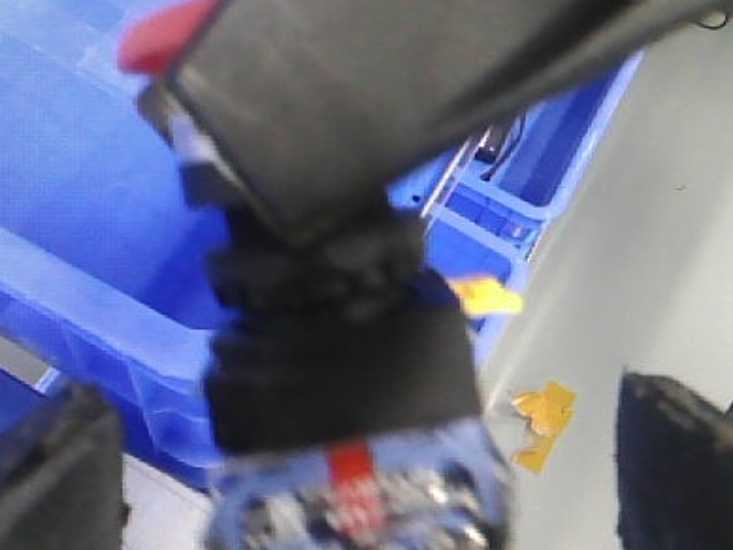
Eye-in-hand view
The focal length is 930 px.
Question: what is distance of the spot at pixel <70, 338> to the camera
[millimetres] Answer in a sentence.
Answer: The distance from the camera to the spot at pixel <70, 338> is 305 mm.

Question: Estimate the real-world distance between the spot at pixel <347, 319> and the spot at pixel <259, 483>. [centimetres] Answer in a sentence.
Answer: The segment joining the spot at pixel <347, 319> and the spot at pixel <259, 483> has a length of 2.8 cm.

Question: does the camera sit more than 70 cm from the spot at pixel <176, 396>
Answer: nope

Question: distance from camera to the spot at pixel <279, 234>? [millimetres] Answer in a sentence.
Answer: The z-distance from the camera to the spot at pixel <279, 234> is 133 mm.

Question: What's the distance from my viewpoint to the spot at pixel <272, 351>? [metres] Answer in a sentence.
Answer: The spot at pixel <272, 351> has a depth from the camera of 0.144 m.

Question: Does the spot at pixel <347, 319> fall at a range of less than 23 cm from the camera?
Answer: yep

